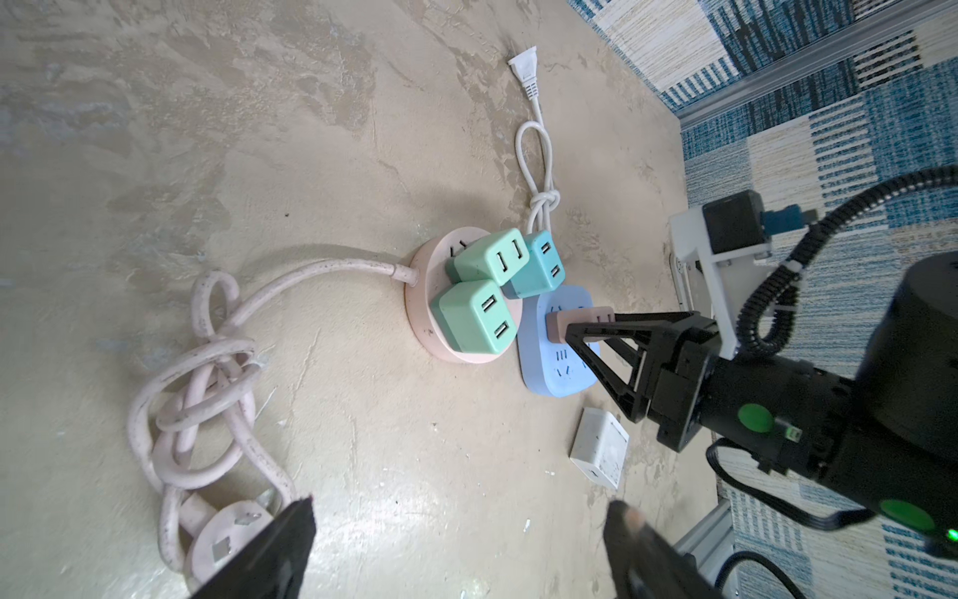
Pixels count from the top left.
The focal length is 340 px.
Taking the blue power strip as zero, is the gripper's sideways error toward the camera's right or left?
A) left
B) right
A
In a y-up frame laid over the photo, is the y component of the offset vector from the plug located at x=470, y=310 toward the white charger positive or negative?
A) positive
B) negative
B
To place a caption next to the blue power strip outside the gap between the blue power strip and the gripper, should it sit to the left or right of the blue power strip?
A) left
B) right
B
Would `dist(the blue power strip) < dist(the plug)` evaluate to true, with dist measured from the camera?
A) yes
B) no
B
